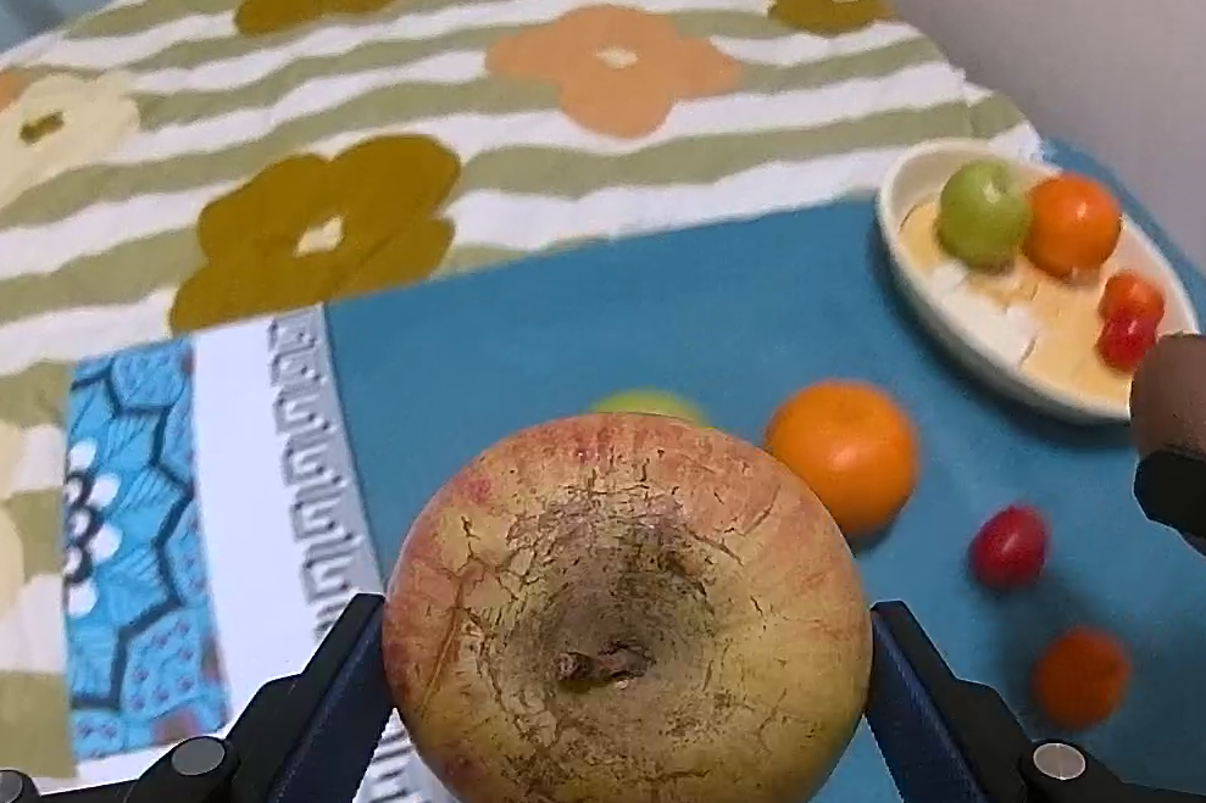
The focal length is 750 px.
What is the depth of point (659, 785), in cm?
8.3
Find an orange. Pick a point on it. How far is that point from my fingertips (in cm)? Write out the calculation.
Where the fingertips would meet: at (630, 607), depth ≈ 13.1 cm
Orange: at (843, 439), depth ≈ 24.9 cm
Ahead = object depth - fingertip depth = 24.9 - 13.1 = 11.8 cm
Right of the fingertips ≈ 7.2 cm
Down from the fingertips ≈ -2.6 cm
Straight-line distance = √(ahead² + right² + down²) = √(11.8² + 7.2² + (-2.6)²) = 14.1 cm
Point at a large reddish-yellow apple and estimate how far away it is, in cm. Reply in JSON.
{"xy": [633, 642], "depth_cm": 8.7}
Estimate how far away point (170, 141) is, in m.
0.670
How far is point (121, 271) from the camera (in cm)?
56.8
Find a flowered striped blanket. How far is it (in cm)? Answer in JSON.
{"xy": [342, 152], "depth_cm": 65.4}
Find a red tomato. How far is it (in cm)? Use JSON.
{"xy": [1005, 553], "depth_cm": 25.2}
